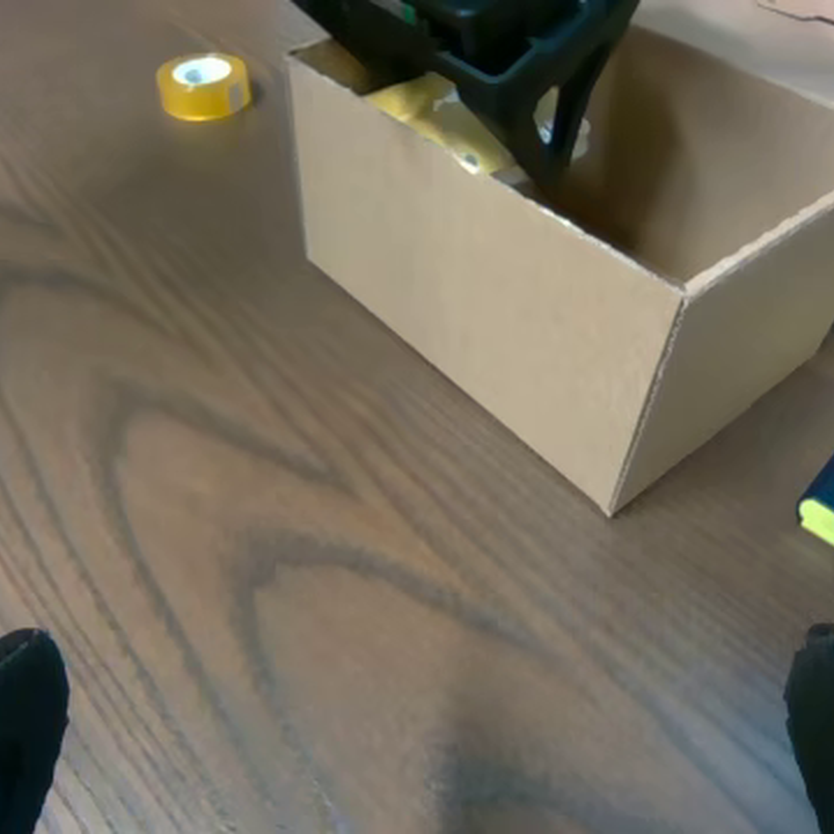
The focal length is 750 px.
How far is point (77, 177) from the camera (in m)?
0.413
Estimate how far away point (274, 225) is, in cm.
38.2
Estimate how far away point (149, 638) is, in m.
0.234
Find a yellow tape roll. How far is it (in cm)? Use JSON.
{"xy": [200, 79], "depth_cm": 45.2}
